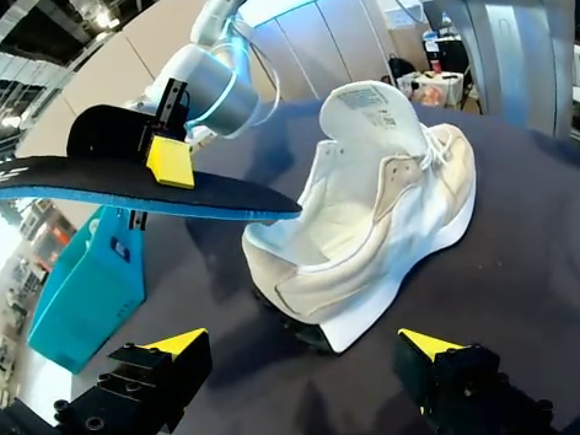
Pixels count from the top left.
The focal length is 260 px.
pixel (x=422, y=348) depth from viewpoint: 8 centimetres
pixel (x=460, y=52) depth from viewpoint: 165 centimetres
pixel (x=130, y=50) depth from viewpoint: 152 centimetres
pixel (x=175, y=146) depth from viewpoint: 15 centimetres
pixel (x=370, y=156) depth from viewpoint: 23 centimetres
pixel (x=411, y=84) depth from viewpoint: 201 centimetres
